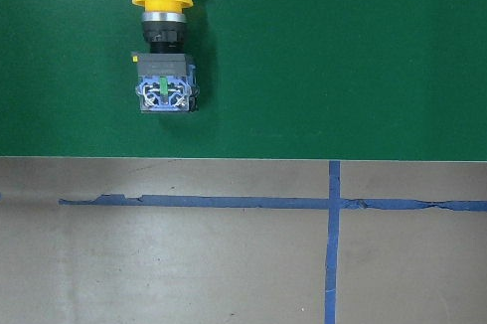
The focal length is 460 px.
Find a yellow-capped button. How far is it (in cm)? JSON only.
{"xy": [166, 2], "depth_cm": 30.7}
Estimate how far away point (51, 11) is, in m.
0.326
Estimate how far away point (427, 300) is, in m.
0.444
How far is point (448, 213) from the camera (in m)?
0.429
